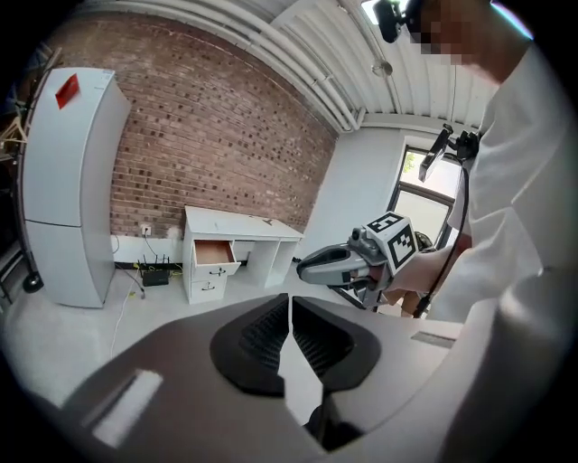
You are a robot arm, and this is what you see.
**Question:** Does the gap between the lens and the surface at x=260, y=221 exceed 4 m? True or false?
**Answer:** false

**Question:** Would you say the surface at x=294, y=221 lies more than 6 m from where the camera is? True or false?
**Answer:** false

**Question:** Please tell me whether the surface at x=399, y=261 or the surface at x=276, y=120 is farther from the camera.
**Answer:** That would be the surface at x=276, y=120.

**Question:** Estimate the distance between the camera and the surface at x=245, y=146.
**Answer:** Its depth is about 1.36 m.

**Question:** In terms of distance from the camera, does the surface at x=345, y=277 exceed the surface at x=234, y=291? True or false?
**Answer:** false

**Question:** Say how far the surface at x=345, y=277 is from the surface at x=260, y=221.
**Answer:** I get 1.53 m.

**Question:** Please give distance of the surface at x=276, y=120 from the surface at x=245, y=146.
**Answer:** Best guess: 0.56 m.

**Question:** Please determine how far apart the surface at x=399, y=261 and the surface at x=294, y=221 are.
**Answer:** Looks like 2.21 m.

